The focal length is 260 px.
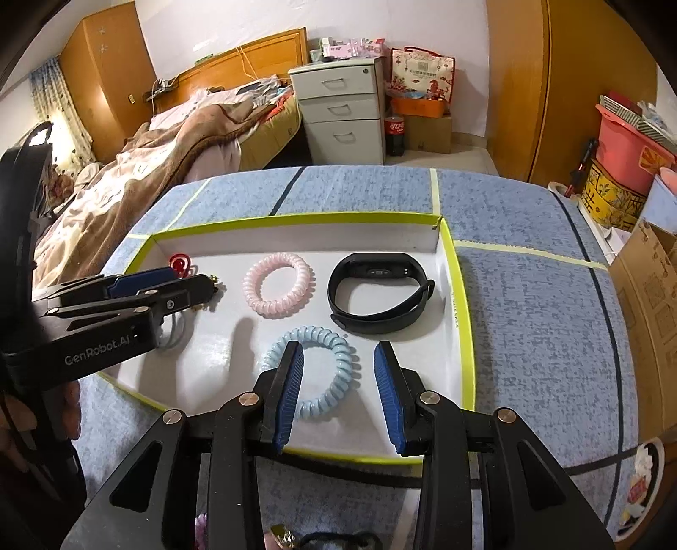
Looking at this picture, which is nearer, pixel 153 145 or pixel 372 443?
pixel 372 443

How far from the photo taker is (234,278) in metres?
0.202

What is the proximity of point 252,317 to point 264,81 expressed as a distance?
5.128 feet

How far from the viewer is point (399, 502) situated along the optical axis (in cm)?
9.4

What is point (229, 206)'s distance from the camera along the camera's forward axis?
10.87 inches

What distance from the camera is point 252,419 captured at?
7.1 cm

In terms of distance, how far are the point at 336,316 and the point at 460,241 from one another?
0.388 feet

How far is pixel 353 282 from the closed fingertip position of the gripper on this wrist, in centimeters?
6.4

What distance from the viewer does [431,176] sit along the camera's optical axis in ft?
0.815

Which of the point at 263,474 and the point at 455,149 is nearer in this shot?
the point at 263,474

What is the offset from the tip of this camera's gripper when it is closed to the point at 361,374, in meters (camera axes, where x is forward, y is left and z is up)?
(0.011, -0.013, -0.014)

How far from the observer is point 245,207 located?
10.48 inches

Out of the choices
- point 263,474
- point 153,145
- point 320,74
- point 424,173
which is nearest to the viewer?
point 263,474

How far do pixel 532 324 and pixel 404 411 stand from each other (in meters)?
0.128

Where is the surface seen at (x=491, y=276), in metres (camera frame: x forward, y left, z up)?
(0.166, -0.113, 0.005)

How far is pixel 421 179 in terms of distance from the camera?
0.247 metres

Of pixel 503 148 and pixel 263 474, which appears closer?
pixel 263 474

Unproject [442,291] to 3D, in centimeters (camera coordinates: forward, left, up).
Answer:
(16.4, -7.0, -0.5)

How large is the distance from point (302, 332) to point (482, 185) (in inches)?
9.23

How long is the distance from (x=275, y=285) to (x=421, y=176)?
189 millimetres

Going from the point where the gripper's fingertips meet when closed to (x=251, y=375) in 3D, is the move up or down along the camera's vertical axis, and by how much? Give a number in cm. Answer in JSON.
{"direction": "down", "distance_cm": 2.0}

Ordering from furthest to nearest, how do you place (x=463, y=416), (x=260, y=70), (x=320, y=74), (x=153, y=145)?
(x=260, y=70) → (x=153, y=145) → (x=320, y=74) → (x=463, y=416)

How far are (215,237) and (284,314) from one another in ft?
0.340

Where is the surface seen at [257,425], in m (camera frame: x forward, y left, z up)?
(0.069, 0.025, -0.044)

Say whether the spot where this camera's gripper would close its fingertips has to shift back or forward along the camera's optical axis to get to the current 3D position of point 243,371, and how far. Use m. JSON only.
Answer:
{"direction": "forward", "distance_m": 0.022}

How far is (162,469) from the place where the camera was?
4.2 cm

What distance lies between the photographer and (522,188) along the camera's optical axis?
22.2 cm
